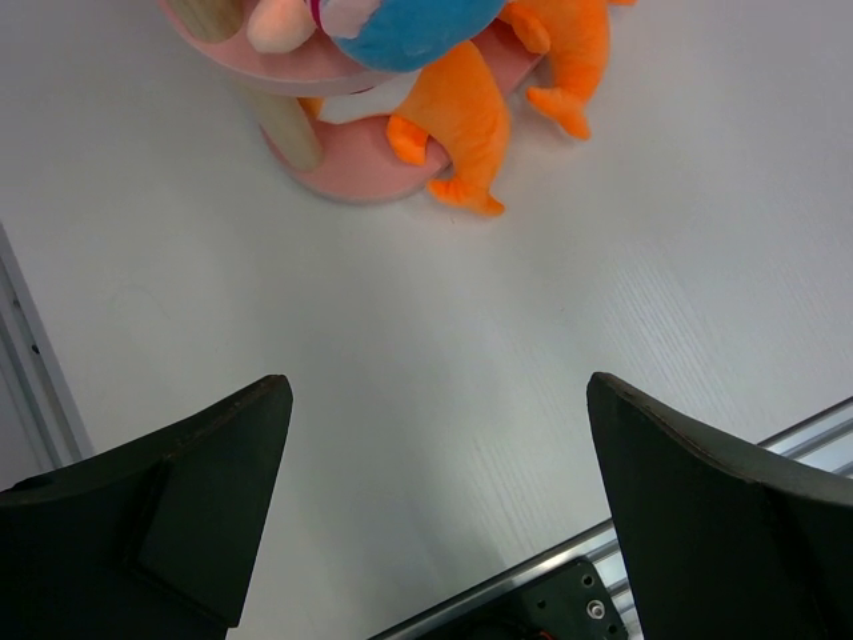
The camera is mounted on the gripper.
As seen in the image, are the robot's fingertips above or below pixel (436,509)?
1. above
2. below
1
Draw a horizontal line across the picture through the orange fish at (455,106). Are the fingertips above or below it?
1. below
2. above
1
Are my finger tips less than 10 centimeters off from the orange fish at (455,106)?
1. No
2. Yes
1
